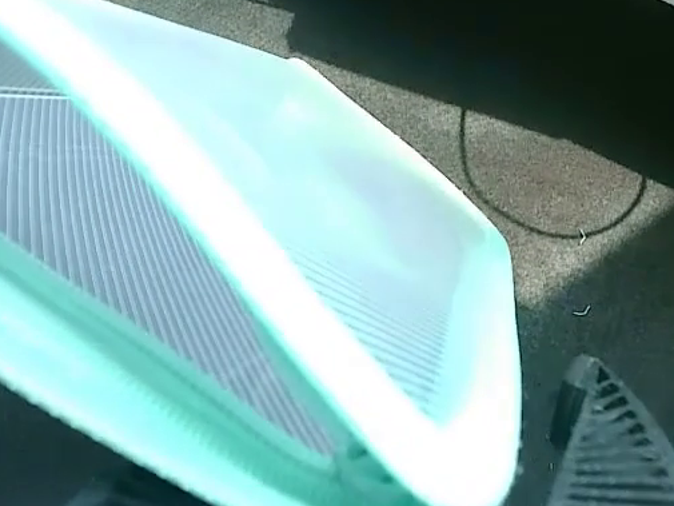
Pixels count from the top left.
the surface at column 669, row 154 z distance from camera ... 33.7 centimeters
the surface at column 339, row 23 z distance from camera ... 36.0 centimeters
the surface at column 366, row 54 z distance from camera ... 35.3 centimeters
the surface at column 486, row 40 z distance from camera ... 36.0 centimeters
